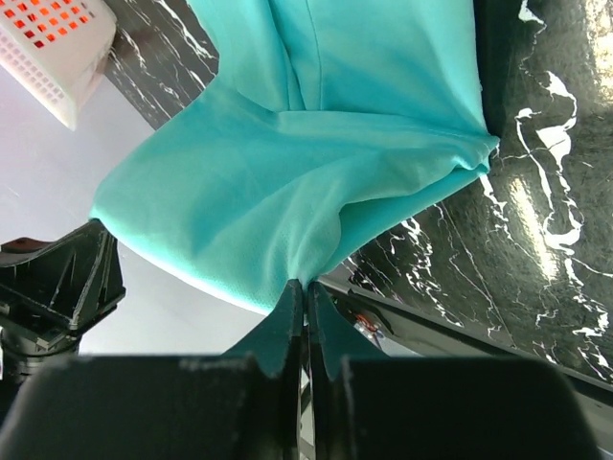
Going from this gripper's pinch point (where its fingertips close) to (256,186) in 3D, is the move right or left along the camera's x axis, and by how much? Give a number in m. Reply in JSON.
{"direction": "left", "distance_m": 0.030}

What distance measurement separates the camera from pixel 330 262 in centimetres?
15.3

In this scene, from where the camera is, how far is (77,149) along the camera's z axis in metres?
0.67

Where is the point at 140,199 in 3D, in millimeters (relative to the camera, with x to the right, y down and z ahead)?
(-109, -22, 239)

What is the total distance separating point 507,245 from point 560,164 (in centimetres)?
9.0

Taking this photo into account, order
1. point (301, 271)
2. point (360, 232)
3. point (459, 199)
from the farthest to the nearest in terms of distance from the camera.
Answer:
point (459, 199), point (360, 232), point (301, 271)

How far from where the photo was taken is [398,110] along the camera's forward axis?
21.6 cm

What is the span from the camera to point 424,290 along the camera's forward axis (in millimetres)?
423

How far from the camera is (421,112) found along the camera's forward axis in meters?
0.21

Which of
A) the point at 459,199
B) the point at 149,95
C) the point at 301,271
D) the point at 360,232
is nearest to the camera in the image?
the point at 301,271

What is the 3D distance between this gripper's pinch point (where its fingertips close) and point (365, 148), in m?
0.10

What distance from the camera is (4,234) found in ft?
2.09

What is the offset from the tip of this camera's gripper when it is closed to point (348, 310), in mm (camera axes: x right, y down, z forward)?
(71, 120, 539)

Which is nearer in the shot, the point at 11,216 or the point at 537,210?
the point at 537,210

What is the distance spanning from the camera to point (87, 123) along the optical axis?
675mm

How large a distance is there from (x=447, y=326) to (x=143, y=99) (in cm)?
56.7

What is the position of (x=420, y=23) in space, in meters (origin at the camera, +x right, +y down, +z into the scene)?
(0.053, -0.100, 0.177)

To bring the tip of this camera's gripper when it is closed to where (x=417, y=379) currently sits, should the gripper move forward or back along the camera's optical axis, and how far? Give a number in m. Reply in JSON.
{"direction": "back", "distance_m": 0.117}

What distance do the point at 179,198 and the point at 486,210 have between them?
19.9 centimetres

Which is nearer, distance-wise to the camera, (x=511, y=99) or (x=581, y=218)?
(x=511, y=99)

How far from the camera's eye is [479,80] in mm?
182

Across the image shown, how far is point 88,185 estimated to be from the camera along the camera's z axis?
2.280 ft

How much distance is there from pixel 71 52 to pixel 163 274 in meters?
0.50

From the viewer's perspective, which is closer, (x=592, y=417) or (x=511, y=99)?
(x=511, y=99)

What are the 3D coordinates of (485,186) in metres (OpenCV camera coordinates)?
(0.110, -0.030, 0.235)

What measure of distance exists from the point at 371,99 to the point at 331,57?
0.04 meters

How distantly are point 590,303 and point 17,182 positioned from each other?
80.4 centimetres
